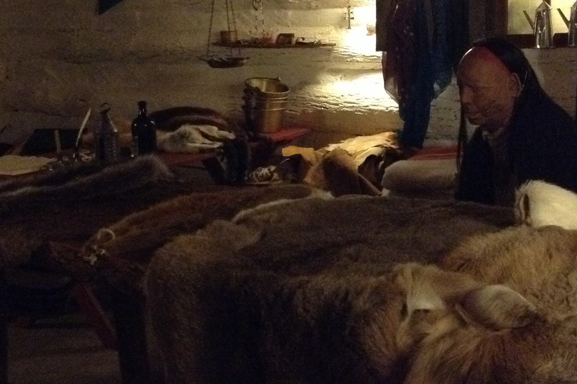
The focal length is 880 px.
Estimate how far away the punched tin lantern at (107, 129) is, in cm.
458.2
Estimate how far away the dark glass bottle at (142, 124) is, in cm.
488.3
